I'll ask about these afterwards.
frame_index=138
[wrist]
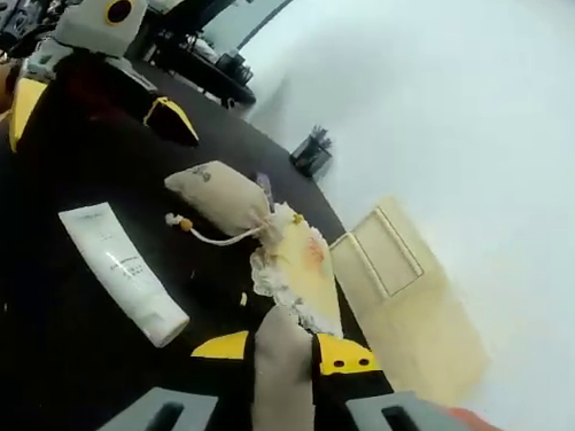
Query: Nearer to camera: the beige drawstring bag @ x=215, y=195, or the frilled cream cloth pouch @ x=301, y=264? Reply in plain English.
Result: Out of the beige drawstring bag @ x=215, y=195 and the frilled cream cloth pouch @ x=301, y=264, closest to the camera is the beige drawstring bag.
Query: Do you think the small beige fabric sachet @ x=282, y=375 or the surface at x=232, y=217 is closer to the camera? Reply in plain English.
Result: Of the two, the small beige fabric sachet @ x=282, y=375 and the surface at x=232, y=217, the one nearest the camera is the small beige fabric sachet @ x=282, y=375.
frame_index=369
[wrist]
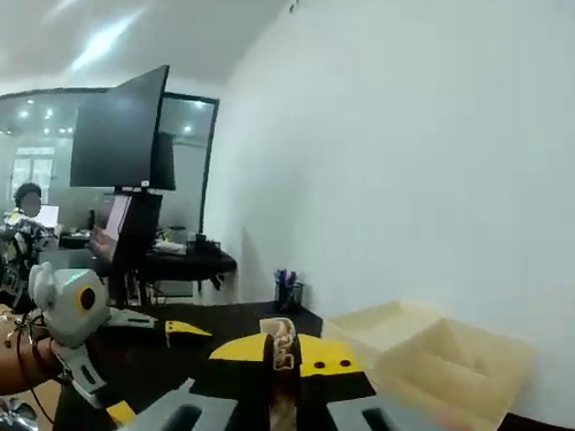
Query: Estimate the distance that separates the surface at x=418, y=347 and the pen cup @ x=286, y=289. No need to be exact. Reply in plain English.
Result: From the surface at x=418, y=347 to the pen cup @ x=286, y=289 it is 49 cm.
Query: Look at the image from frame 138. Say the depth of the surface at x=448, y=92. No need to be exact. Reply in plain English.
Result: The image puts the surface at x=448, y=92 at a depth of 53 cm.
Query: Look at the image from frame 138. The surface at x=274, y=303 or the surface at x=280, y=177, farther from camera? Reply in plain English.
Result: In terms of distance to the camera, between the surface at x=274, y=303 and the surface at x=280, y=177 the larger belongs to the surface at x=280, y=177.
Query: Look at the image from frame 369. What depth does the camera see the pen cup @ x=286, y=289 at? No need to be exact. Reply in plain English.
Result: Relative to the camera, the pen cup @ x=286, y=289 sits at a depth of 76 cm.
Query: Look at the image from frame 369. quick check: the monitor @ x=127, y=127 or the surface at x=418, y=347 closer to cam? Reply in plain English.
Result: Of the monitor @ x=127, y=127 and the surface at x=418, y=347, the lower depth value goes to the surface at x=418, y=347.
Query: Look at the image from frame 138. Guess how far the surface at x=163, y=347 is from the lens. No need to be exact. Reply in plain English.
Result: The surface at x=163, y=347 lies at roughly 12 cm from the camera.
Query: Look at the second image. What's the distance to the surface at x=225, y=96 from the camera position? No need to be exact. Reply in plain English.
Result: The estimated depth of the surface at x=225, y=96 from the camera is 215 cm.
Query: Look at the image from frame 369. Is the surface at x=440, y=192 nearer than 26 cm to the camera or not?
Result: nope
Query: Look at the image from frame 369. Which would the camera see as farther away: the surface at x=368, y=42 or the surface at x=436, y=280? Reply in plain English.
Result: Given the surface at x=368, y=42 and the surface at x=436, y=280, the farther one from the lens is the surface at x=368, y=42.
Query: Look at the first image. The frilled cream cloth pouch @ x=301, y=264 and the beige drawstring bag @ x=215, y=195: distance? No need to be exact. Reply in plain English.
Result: Going straight from the frilled cream cloth pouch @ x=301, y=264 to the beige drawstring bag @ x=215, y=195 covers 13 cm.
